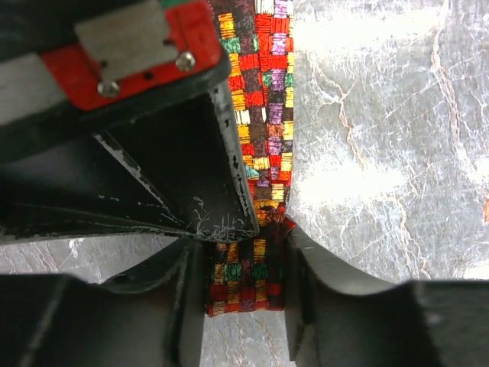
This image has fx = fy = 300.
**Question:** I need to know whether the fabric at column 245, row 269 is less than 5 centimetres from the hand's fingertips.
**Answer:** Yep

